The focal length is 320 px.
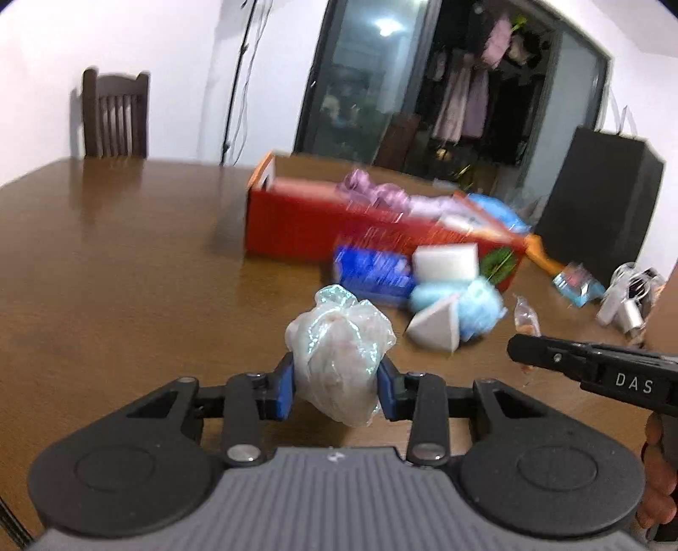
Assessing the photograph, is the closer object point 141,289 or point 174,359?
point 174,359

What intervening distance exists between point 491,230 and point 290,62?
1634 millimetres

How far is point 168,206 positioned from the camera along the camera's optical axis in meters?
0.36

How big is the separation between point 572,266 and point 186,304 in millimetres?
598

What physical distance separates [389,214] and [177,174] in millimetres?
408

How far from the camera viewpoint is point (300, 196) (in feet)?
0.90

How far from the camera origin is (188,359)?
0.588ft

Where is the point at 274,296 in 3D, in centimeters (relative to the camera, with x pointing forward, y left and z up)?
(25.5, 5.1, -1.0)

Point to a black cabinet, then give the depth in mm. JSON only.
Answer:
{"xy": [602, 204], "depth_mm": 439}

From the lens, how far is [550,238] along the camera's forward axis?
587mm

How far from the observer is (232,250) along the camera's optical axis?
0.992ft

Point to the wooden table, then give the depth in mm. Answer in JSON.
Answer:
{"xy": [127, 263], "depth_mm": 244}

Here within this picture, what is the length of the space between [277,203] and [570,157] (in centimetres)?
68.1

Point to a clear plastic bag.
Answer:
(339,354)

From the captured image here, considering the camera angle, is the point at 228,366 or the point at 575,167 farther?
the point at 575,167

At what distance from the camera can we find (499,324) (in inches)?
11.75

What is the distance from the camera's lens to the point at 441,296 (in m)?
0.26

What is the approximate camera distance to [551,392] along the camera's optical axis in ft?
0.72

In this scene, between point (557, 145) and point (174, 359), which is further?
point (557, 145)

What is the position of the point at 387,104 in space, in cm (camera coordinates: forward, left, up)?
(178.3, -32.2, 115.4)
